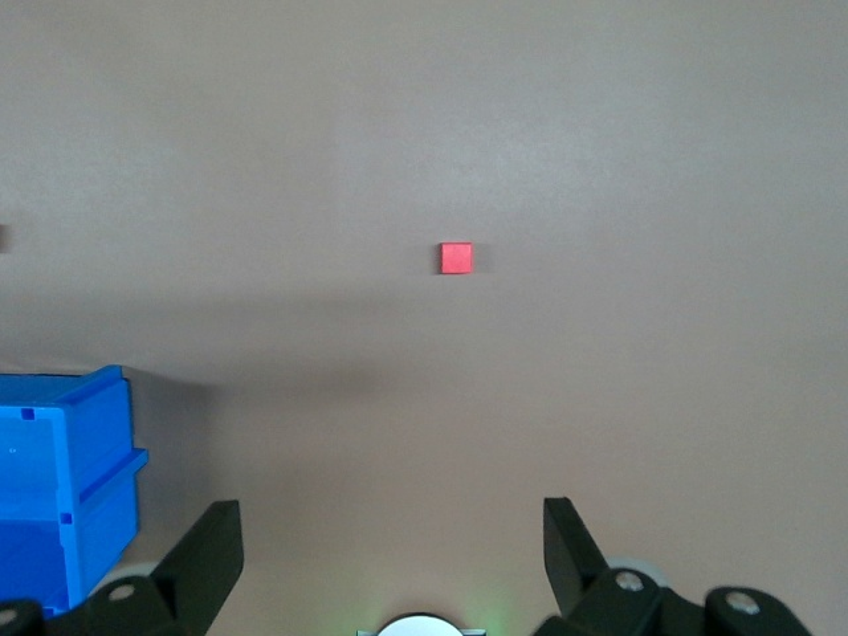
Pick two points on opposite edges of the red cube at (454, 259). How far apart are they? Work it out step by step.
True span: about 3.9 cm
Endpoints: (440, 259), (473, 259)
Span in the image = 473 - 440 = 33 px
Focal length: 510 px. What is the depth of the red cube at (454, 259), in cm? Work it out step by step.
Distance from the camera = focal length * true span / span in the image = 510 * 3.9 / 33 = 60.3 cm
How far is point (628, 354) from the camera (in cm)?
65.6
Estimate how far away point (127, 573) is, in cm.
72.9
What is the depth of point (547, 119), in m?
0.600
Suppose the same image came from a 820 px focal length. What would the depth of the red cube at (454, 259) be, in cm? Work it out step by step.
Distance from the camera = focal length * true span / span in the image = 820 * 3.9 / 33 = 96.9 cm
